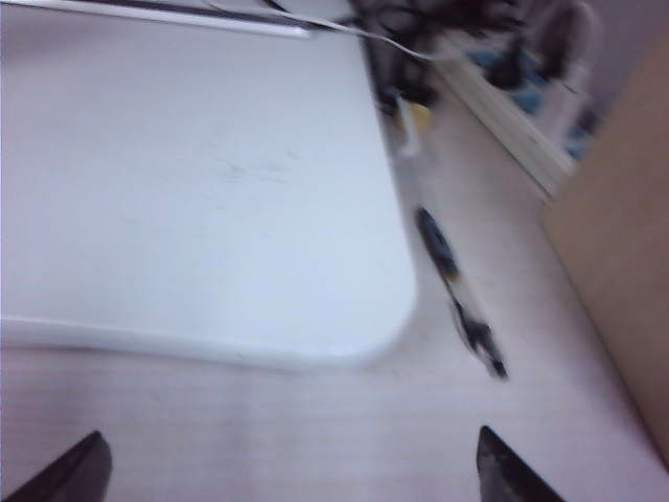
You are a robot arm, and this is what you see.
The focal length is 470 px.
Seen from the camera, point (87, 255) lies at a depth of 0.226 m.
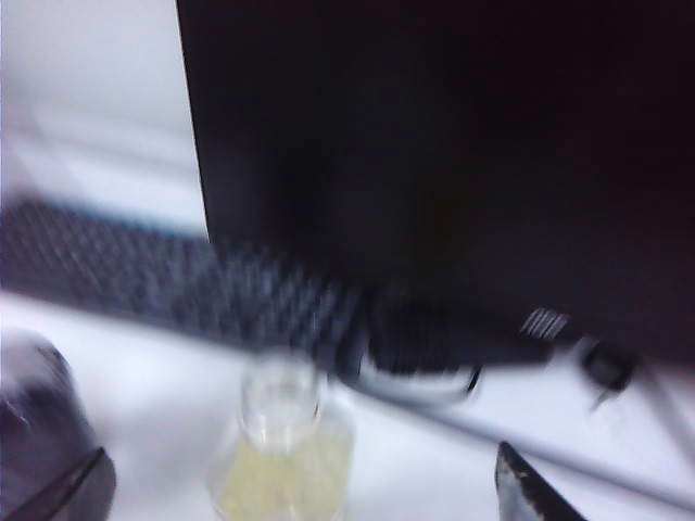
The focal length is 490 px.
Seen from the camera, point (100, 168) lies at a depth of 0.544 m.
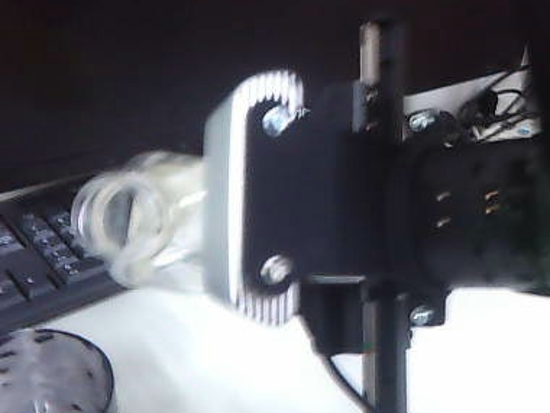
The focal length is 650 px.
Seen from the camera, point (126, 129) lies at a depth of 0.452 m.
